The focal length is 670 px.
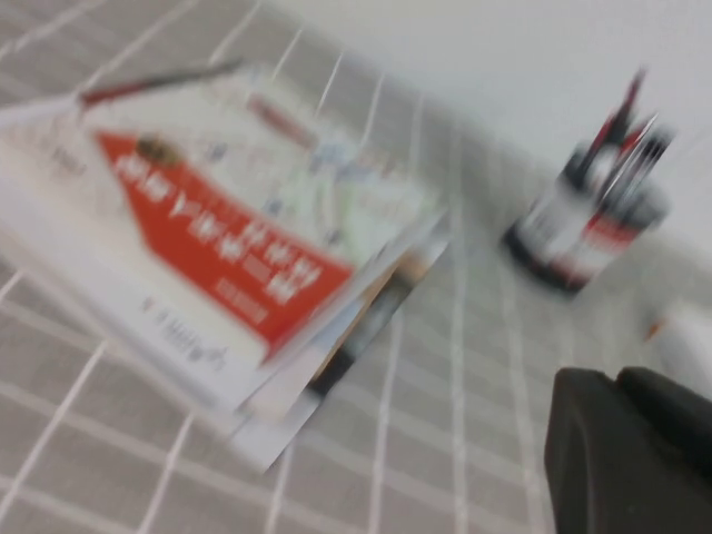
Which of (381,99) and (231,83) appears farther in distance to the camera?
(381,99)

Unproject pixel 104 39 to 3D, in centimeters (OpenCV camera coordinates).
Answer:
(-18.4, -17.8, 51.1)

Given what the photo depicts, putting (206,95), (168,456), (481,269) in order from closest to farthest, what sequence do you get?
(168,456)
(206,95)
(481,269)

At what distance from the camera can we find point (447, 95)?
759 mm

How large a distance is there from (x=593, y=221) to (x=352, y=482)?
30.7 cm

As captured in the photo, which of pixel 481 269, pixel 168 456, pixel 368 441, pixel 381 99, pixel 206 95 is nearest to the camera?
pixel 168 456

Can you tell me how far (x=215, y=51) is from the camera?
0.59 m

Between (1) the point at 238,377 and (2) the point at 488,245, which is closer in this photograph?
(1) the point at 238,377

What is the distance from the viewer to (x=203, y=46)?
23.00 inches

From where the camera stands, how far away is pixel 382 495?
329mm

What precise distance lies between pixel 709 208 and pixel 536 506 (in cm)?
55.3

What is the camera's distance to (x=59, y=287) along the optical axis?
1.056 ft

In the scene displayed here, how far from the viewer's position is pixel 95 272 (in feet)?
1.07

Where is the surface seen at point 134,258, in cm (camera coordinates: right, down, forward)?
(-10.4, -0.8, 32.8)

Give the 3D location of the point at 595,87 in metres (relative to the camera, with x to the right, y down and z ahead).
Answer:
(0.263, -0.201, 0.725)

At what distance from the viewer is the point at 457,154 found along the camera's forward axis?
0.68 m

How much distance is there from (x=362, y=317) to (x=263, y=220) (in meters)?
0.09

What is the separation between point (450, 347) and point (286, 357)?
14.0 centimetres

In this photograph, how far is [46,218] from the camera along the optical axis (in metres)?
0.34

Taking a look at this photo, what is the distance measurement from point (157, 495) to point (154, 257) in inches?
4.41

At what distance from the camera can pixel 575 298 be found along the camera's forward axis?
57.5 centimetres

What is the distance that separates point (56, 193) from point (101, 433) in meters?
0.12
